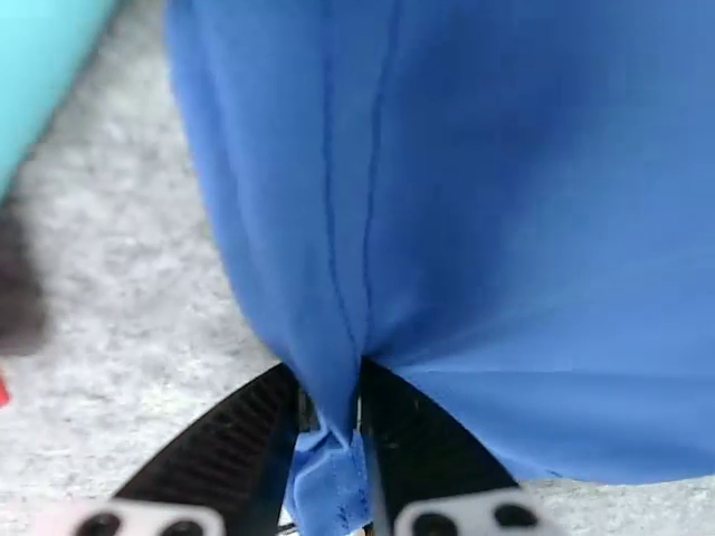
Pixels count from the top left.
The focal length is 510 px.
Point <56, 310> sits 81 mm from the camera.
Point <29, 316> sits 81 mm from the camera.
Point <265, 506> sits 88 mm from the camera.
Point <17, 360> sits 92 mm from the camera.
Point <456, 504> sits 75 mm from the camera.
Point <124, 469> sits 147 mm from the camera.
